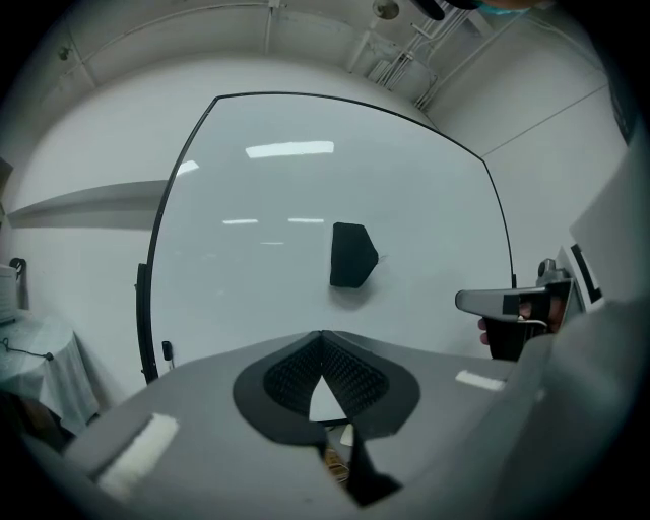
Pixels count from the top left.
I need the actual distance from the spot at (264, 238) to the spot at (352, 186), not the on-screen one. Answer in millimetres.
214mm
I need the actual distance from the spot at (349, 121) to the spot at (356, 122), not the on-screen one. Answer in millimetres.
22mm
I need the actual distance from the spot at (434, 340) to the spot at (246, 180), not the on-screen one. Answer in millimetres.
555mm
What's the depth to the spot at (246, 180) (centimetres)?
27.9cm
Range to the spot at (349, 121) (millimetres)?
350mm
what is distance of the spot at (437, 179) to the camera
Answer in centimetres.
36.8cm
